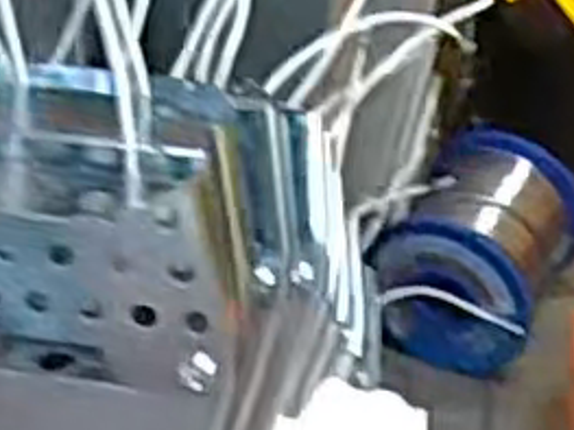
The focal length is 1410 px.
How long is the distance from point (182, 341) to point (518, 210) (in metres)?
0.259

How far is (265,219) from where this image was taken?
1.028ft

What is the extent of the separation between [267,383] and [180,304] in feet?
0.255

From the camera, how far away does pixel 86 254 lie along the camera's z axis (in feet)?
0.840

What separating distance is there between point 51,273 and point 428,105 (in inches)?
10.26

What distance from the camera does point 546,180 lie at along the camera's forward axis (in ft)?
1.645

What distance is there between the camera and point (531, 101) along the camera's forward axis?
558 millimetres

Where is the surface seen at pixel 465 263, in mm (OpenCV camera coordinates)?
(60, 16, 465)

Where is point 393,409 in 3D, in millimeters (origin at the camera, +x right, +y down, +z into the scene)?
(28, 51, 368)

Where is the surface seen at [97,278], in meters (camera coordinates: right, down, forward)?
(-0.034, 0.012, 0.257)

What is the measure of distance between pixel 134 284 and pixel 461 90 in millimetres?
322

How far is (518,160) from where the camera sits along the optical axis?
0.509 m

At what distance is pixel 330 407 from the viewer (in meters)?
0.363

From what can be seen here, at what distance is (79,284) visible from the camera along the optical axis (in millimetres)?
259

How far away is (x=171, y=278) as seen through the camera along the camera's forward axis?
253mm

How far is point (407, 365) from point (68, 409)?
0.247 m

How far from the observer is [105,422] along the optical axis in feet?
0.883

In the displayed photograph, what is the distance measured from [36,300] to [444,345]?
0.845ft
